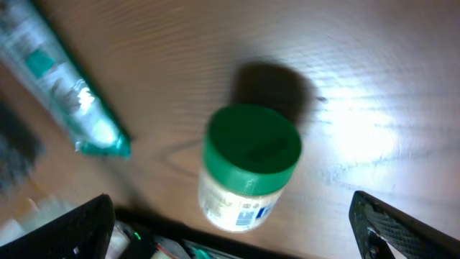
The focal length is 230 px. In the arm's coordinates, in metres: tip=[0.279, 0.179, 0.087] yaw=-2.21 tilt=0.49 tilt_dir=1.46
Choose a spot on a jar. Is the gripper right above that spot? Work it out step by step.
Jar: pixel (253, 143)
Going straight down, the gripper lands at: (287, 98)
Gap right in the image ≈ -0.008 m
Gap up in the image ≈ -0.010 m
Image right, in the arm's axes = (cos(yaw), sin(yaw)) = (cos(-2.21), sin(-2.21)) = (-0.597, -0.803)
Image up, in the arm's axes = (-sin(yaw), cos(yaw)) = (0.803, -0.597)
Move = gap right × image right + gap up × image up = -0.008 × (-0.597, -0.803) + (-0.010) × (0.803, -0.597) = (-0.003, 0.012) m
New position = tip + move = (0.279, 0.179) + (-0.003, 0.012) = (0.276, 0.191) m
Distance to move = √((-0.003)² + 0.012²) = 0.012 m
Lined up (within 0.02 m)? 0.012 < 0.02, so yes
